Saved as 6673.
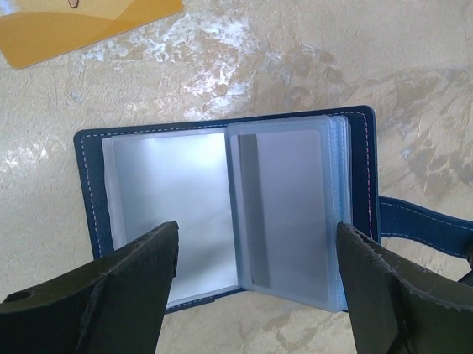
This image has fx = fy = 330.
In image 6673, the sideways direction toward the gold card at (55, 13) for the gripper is left.
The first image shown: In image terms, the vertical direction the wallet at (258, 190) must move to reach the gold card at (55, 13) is up.
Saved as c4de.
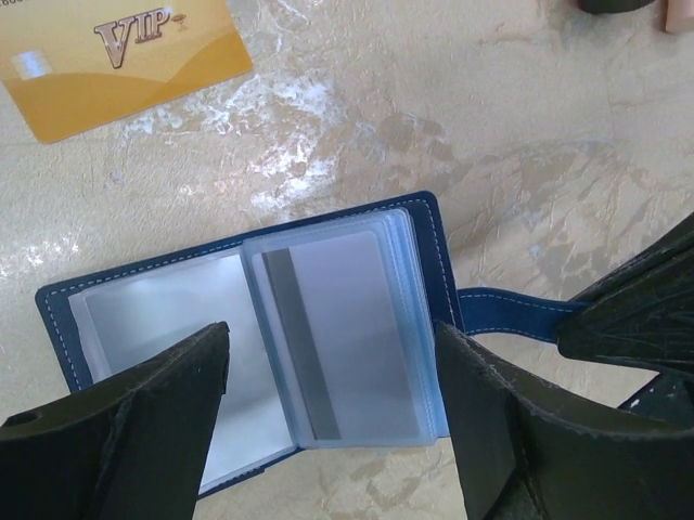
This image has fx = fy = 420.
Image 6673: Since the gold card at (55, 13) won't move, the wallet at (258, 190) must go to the left in the image to meet it.
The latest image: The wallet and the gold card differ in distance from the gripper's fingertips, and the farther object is the gold card.
